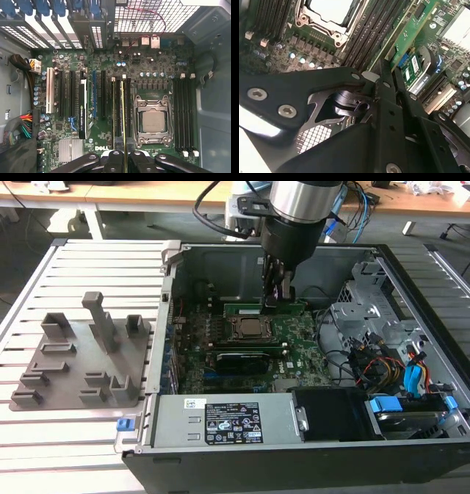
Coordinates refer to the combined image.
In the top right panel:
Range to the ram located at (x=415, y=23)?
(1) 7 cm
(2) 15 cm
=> 2
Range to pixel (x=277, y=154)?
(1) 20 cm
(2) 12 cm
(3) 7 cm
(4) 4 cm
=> 3
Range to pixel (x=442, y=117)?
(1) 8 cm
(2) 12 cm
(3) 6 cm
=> 2
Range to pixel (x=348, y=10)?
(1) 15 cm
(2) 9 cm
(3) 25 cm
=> 3
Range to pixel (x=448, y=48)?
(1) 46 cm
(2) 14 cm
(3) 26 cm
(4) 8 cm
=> 3
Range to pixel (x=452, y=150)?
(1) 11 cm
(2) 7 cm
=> 1
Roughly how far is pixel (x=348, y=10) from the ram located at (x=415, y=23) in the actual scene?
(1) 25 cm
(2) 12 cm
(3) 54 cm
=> 2
